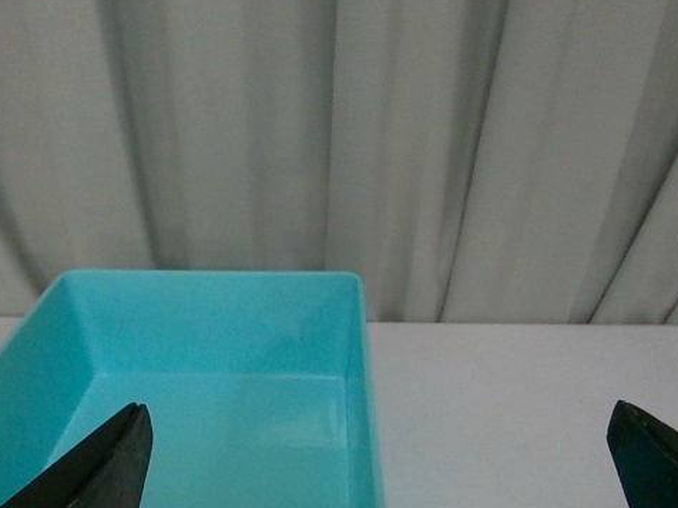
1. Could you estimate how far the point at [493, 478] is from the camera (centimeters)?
40.5
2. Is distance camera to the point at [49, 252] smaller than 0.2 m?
No.
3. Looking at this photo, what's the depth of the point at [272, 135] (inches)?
18.5
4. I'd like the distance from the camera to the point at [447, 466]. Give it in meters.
0.414
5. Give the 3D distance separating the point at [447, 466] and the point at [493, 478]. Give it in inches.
1.3
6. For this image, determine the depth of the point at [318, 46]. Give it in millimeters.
437
